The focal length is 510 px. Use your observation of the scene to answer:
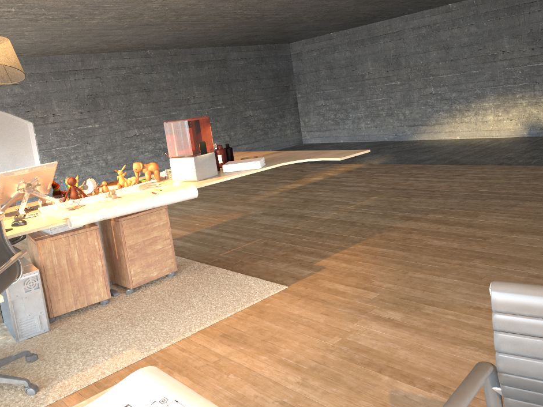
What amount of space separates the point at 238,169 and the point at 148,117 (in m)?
6.84

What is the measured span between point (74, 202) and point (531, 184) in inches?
174

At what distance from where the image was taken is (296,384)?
93.0 inches

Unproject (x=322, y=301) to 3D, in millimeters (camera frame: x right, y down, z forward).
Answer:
(311, 593, 3190)

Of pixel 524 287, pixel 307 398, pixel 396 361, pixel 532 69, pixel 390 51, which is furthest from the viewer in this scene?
pixel 390 51

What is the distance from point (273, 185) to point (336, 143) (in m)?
5.16

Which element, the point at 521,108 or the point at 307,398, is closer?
the point at 307,398

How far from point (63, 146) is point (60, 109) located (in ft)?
2.19

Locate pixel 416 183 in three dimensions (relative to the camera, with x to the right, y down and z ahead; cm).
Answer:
(175, -25, 613)

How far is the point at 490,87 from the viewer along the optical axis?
9216mm

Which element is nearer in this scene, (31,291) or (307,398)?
(307,398)

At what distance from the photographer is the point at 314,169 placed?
8202mm

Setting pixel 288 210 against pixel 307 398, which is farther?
pixel 288 210

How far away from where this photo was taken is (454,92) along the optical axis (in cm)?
976

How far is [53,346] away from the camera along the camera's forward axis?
3092 millimetres

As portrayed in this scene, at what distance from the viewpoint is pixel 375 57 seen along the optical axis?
10.9 metres

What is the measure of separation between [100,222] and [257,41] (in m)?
8.23

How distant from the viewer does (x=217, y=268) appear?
4.06 metres

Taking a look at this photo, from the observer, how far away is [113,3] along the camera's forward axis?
5398mm

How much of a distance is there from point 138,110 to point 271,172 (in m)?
3.35

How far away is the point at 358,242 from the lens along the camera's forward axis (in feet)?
13.8

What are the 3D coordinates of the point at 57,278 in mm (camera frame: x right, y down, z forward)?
(-1399, 485, 3412)

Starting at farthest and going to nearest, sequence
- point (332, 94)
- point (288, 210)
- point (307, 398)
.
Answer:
point (332, 94)
point (288, 210)
point (307, 398)
